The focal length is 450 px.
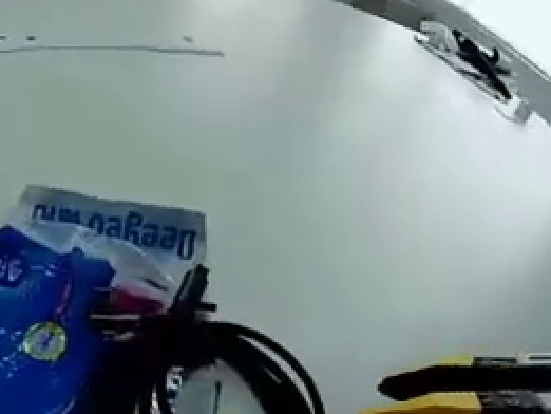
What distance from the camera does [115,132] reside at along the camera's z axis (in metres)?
0.32

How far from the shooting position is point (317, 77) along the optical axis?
1.935ft

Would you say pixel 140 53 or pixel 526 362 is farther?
pixel 140 53

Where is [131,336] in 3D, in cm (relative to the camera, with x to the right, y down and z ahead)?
(-5.6, 5.1, 16.5)

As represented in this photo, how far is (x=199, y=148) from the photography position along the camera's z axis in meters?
0.34

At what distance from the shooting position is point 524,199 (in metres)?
0.61

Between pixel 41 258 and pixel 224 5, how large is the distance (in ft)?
2.23

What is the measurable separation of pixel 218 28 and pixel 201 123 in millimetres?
306

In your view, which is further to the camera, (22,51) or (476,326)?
(22,51)

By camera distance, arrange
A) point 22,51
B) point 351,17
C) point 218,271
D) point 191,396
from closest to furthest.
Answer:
point 191,396
point 218,271
point 22,51
point 351,17

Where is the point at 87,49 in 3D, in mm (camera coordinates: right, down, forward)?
(-186, -172, 419)

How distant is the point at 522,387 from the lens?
0.564ft

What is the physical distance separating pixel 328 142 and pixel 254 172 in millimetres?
123

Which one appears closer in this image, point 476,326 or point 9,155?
point 9,155

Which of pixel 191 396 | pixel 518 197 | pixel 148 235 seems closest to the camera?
pixel 191 396

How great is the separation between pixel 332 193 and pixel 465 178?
0.27m

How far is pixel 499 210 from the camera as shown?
0.52m

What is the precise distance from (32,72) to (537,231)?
2.059 ft

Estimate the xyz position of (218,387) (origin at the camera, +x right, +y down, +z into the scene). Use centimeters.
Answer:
(-2.4, 8.0, 18.7)

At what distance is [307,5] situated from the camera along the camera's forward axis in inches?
40.99

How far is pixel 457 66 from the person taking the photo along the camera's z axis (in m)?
1.31

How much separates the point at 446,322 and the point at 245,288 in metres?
0.16

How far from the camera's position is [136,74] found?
40.6cm
